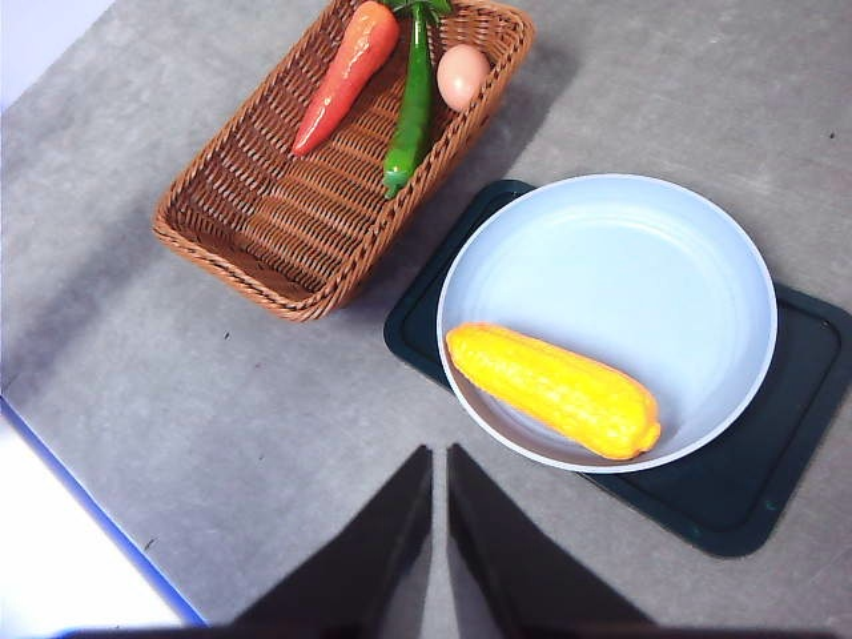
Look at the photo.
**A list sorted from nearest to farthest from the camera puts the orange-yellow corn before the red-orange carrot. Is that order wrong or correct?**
Correct

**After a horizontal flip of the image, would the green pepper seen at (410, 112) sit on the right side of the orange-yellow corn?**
Yes

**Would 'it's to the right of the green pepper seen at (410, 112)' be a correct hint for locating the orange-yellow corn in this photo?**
Yes

